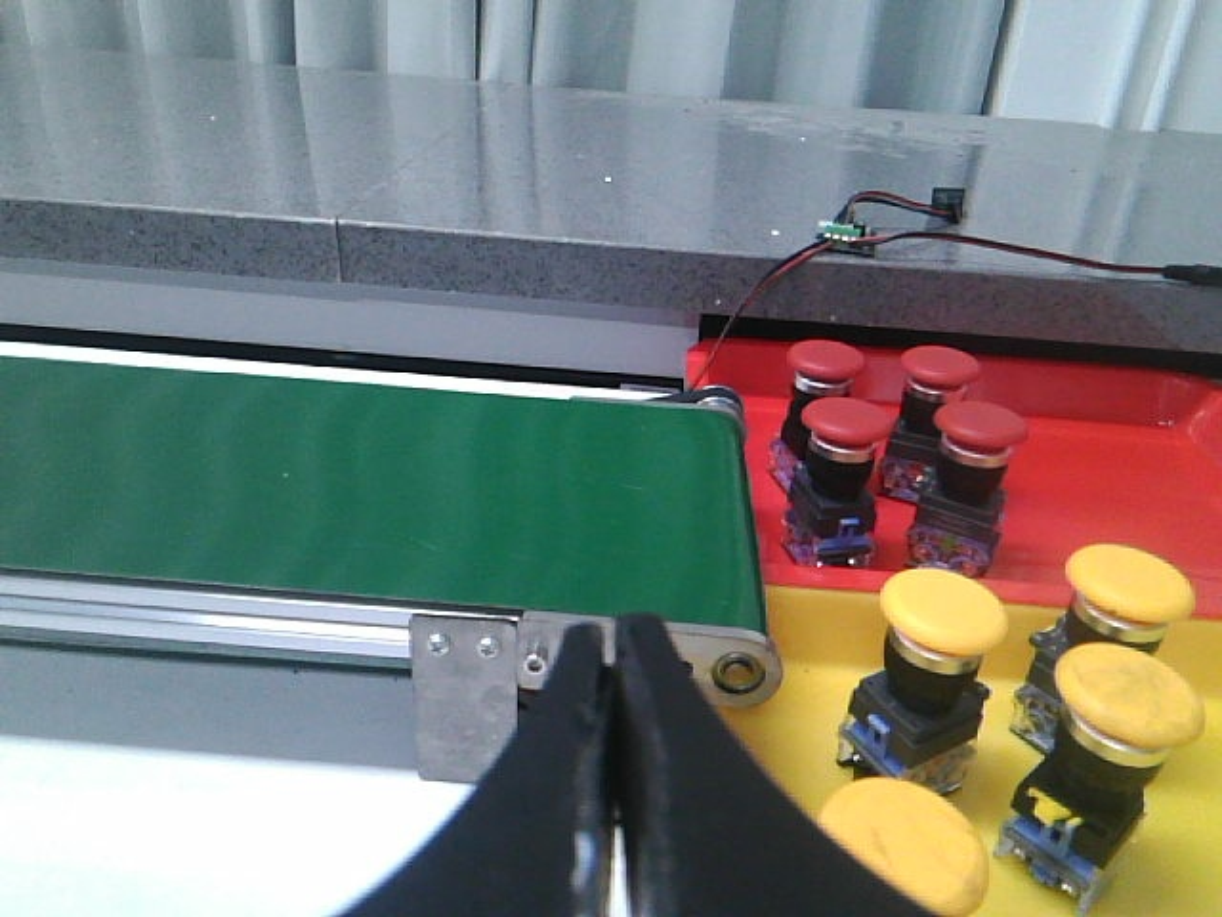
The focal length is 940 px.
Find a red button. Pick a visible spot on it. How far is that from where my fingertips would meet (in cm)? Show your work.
Where the fingertips would meet: pixel (628, 694), depth ≈ 11.7 cm
Red button: pixel (842, 421), depth ≈ 39.7 cm
Ahead = object depth - fingertip depth = 39.7 - 11.7 = 28.0 cm
Right of the fingertips ≈ 9.8 cm
Down from the fingertips ≈ -3.8 cm
Distance = sqrt(ahead^2 + right^2 + down^2) = sqrt(28.0^2 + 9.8^2 + (-3.8)^2) = 29.9 cm
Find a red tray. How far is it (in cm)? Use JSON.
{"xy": [1117, 463], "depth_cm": 54.1}
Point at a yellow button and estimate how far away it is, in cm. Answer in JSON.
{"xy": [898, 826], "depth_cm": 21.8}
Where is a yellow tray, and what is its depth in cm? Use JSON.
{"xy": [825, 631], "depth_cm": 37.5}
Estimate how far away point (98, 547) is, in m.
0.308
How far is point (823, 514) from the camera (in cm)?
40.9
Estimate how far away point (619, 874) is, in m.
0.145
